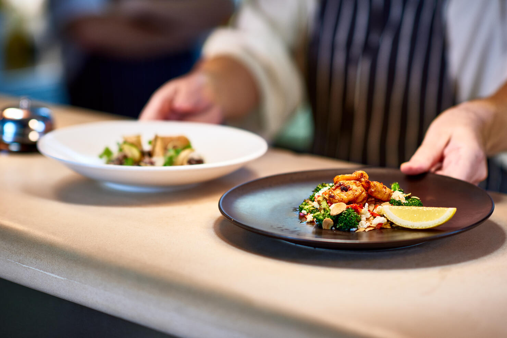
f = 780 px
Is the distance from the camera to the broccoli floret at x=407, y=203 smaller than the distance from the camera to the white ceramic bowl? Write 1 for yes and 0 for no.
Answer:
1
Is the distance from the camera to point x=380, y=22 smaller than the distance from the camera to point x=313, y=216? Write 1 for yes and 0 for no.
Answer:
0
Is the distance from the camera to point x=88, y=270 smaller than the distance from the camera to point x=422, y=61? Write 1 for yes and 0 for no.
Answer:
1
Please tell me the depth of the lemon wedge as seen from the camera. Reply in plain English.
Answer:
Somewhere near 74.7 cm.
